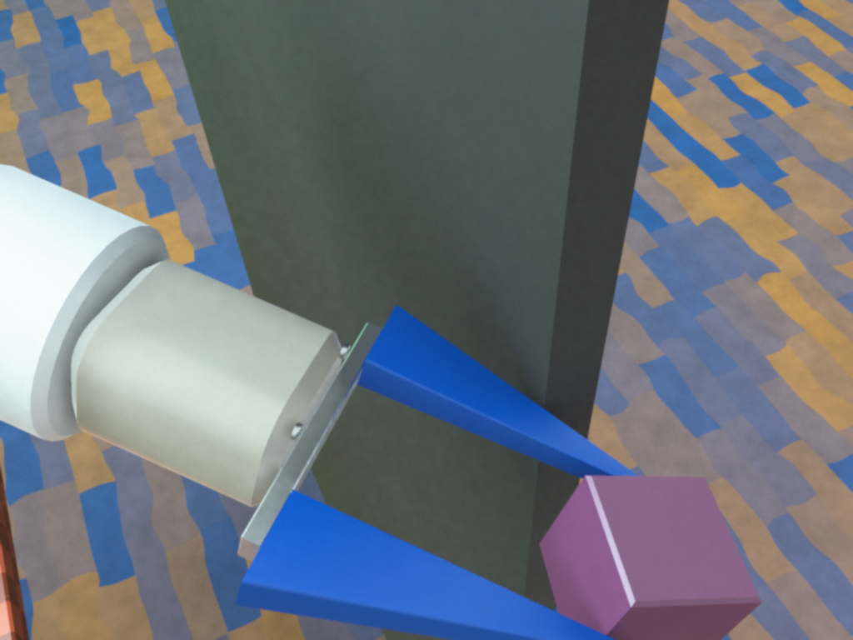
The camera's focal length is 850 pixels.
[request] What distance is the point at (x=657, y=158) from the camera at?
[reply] The point at (x=657, y=158) sits about 204.4 centimetres away.
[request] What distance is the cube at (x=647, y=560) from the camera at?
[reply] The cube at (x=647, y=560) sits about 22.4 centimetres away.
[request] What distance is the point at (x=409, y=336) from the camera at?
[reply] The point at (x=409, y=336) sits about 27.9 centimetres away.
